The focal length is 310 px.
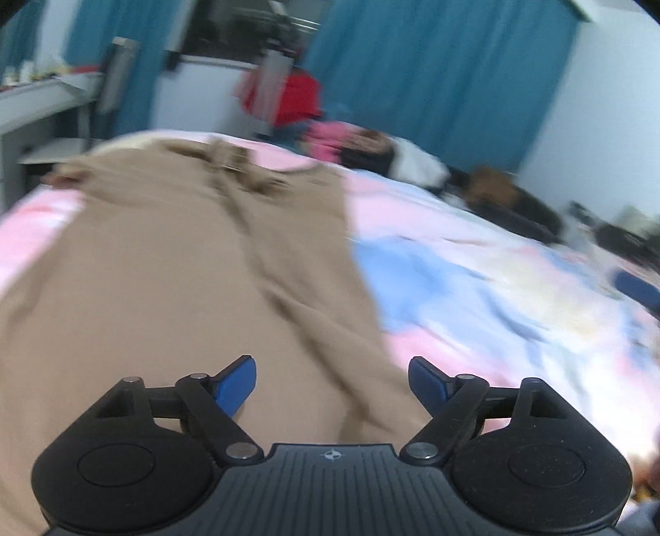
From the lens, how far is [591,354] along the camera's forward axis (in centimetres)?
43.5

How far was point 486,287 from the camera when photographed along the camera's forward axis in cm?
48.9

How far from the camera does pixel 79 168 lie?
311 millimetres

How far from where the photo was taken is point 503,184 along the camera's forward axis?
1.669 meters

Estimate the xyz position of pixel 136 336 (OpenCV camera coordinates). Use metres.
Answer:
(-0.148, 0.037, 0.197)

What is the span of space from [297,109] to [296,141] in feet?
0.689

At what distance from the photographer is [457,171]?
1.831m

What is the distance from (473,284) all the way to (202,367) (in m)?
0.431

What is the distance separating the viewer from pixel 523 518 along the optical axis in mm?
36

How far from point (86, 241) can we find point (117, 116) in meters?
1.649

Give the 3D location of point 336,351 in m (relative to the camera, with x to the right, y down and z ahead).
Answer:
(0.003, 0.051, 0.242)

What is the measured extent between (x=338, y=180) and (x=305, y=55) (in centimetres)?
128.8

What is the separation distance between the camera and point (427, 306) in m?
0.373

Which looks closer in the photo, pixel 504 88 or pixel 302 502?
pixel 302 502

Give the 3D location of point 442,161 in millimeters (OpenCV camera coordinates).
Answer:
(719, -826, 1812)

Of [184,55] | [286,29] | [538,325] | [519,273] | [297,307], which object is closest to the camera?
[297,307]

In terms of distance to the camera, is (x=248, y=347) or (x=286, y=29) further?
(x=286, y=29)

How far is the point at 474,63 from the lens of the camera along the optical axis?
4.554ft

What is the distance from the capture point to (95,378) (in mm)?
157

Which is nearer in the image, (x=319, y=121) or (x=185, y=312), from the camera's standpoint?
(x=185, y=312)

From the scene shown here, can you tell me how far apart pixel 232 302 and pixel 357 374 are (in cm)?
12.5

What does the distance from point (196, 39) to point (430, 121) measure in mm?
1535

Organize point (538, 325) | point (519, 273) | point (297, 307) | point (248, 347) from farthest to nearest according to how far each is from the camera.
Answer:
1. point (519, 273)
2. point (538, 325)
3. point (297, 307)
4. point (248, 347)
